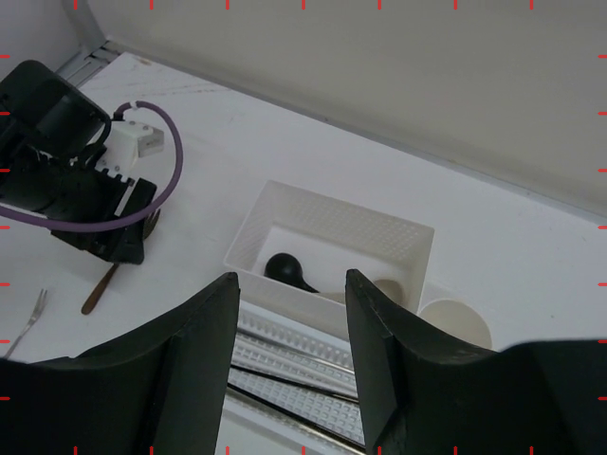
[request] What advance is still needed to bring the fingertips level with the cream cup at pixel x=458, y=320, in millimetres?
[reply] 95
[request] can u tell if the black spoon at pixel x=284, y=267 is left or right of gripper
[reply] left
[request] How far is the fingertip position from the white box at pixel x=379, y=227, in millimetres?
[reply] 307
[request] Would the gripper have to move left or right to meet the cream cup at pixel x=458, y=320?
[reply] right
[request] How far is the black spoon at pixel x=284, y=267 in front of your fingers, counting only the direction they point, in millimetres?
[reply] 176
